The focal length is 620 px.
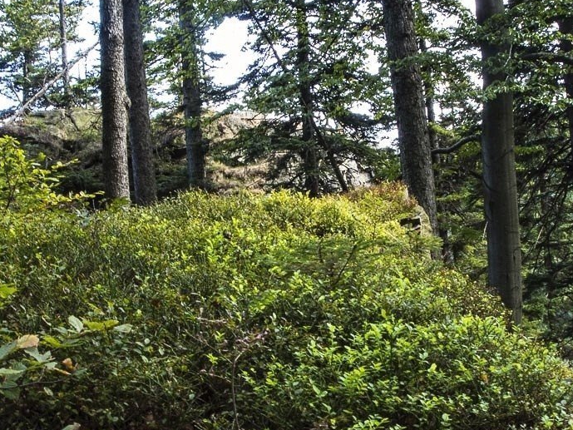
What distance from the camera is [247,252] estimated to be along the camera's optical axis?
476cm

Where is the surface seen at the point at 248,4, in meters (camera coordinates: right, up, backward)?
(-0.64, 3.57, -10.52)

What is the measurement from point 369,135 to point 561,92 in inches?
238

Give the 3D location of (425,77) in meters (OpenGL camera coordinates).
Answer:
(2.34, 2.31, -10.35)

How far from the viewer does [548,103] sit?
8.86 metres

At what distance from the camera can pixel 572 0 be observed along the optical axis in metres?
8.75

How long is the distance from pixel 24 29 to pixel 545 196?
17.9 meters

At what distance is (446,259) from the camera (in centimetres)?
861

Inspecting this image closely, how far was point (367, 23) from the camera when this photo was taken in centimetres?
1180

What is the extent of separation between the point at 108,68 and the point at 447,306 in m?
7.89

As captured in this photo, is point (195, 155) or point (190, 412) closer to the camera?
point (190, 412)

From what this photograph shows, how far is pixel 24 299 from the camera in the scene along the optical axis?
157 inches

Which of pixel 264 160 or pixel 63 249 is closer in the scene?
pixel 63 249

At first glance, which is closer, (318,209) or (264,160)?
(318,209)

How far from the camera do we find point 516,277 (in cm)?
750

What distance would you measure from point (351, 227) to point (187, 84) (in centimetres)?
1096

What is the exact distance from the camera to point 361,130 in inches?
575

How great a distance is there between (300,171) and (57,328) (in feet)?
38.2

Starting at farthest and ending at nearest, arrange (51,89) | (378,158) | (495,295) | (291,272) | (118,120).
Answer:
(51,89) > (378,158) > (118,120) > (495,295) > (291,272)

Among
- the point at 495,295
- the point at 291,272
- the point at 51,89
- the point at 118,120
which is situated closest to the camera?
the point at 291,272

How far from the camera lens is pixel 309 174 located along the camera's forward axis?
45.3 ft

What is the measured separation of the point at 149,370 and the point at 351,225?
3127mm

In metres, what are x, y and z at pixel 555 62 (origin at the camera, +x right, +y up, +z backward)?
(3.90, 2.21, -8.89)
